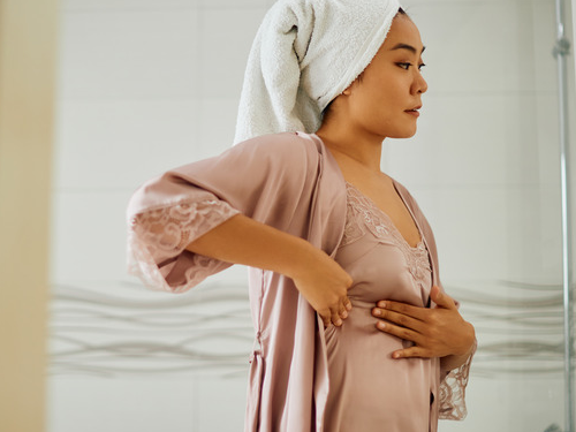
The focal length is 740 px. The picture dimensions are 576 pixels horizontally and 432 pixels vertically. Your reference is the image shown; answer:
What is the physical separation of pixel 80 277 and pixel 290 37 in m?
1.24

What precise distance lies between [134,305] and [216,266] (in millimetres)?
1224

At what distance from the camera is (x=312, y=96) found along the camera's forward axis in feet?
4.06

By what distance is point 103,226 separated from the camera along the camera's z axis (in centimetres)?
217

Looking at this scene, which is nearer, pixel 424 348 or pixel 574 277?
pixel 424 348

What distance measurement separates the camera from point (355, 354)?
1.04 m

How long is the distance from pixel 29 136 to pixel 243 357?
1811mm

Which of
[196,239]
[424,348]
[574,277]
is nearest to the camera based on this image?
[196,239]

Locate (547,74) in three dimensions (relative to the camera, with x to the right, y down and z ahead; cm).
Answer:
(75, -41, 217)

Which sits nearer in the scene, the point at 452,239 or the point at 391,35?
the point at 391,35

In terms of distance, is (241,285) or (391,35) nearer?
(391,35)

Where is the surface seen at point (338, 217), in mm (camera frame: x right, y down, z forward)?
(72, 2, 1062)

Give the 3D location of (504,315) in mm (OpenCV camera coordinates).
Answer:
(609, 280, 2103)

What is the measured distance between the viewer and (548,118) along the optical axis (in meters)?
2.16

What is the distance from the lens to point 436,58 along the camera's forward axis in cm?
219

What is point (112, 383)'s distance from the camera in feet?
6.91

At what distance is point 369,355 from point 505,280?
1185 mm

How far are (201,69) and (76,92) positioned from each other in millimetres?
382

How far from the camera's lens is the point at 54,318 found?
2.12m

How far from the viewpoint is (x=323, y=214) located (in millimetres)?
1047

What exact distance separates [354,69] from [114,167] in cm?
120

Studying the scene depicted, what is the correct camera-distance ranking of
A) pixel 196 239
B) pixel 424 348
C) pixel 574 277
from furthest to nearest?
pixel 574 277 > pixel 424 348 > pixel 196 239

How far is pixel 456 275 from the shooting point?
2.13m
